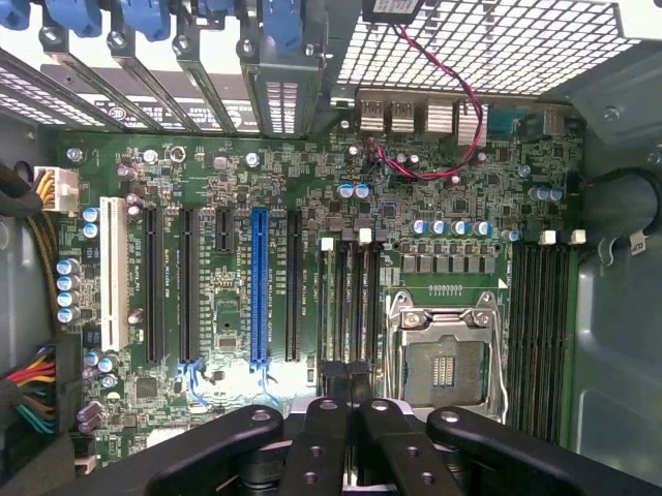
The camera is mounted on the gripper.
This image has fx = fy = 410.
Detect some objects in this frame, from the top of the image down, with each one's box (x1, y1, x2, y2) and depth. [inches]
blue plastic clip: [263, 0, 303, 52], 4.8 in
green motherboard: [57, 122, 583, 465], 9.6 in
silver capacitor: [117, 165, 138, 181], 8.8 in
white PCI slot: [99, 197, 128, 351], 8.7 in
black RAM slot: [215, 207, 235, 253], 9.2 in
blue PCIe slot: [250, 208, 269, 368], 9.3 in
black PCIe slot: [143, 208, 164, 363], 9.0 in
black PCIe slot: [179, 209, 200, 363], 9.1 in
black PCIe slot: [285, 210, 303, 362], 9.5 in
black PCIe slot: [366, 242, 383, 365], 9.7 in
black PCIe slot: [333, 242, 349, 362], 9.8 in
black PCIe slot: [349, 243, 365, 362], 9.9 in
multicolored cable bundle: [7, 349, 56, 434], 8.1 in
silver capacitor: [77, 401, 102, 423], 9.3 in

